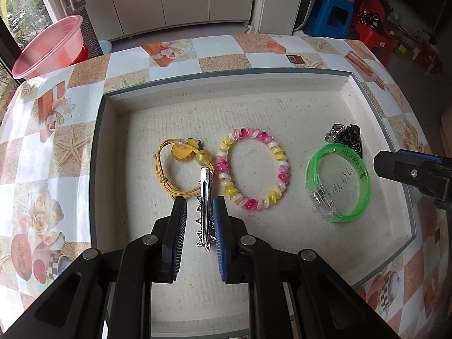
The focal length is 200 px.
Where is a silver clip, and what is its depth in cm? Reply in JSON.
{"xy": [204, 220], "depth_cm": 14.3}
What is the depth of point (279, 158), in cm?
16.2
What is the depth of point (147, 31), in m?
1.11
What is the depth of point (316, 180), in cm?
14.3
